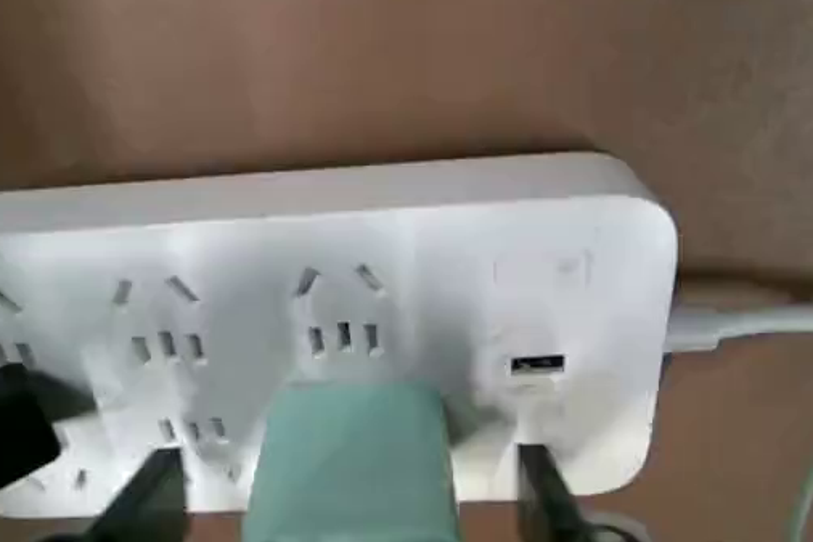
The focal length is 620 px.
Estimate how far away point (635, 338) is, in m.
0.141
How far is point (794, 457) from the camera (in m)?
0.197
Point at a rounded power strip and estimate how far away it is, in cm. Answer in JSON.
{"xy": [275, 316], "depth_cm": 13.9}
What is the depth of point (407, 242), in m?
0.131
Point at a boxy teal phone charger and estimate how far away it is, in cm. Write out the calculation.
Pixel: (347, 500)
Edge pixels: (249, 501), (455, 501)
Size in the image = 455 - 249 = 206 px
Physical size: about 4.0 cm
Distance = focal length * physical size / size in the image = 620 * 4.0 / 206 = 12.0 cm
